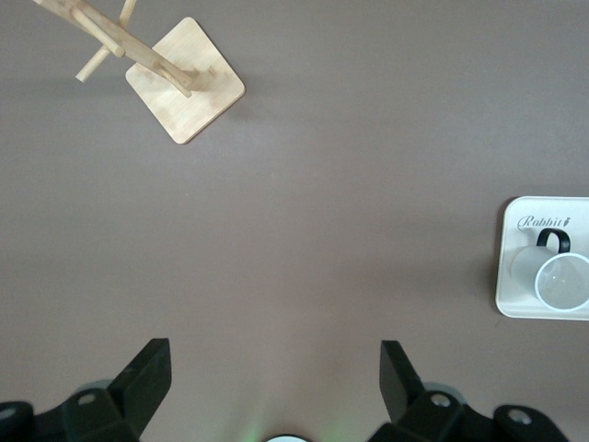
Prompt: What's the distance from my viewpoint to the spot at (x=67, y=174)?
Response: 68 cm

Prompt: the spot at (x=387, y=306) further than 100 cm from cam
Response: no

Prompt: Is the spot at (x=540, y=353) less than 100 cm away from where the picture was taken?
Response: yes

Prompt: Is the spot at (x=116, y=314) more distant from the camera than 30 cm?
Response: yes

Prompt: depth of the spot at (x=268, y=61)
Response: 62 cm

Prompt: From where this photo was taken, how far away is the spot at (x=23, y=63)?
Response: 65 cm

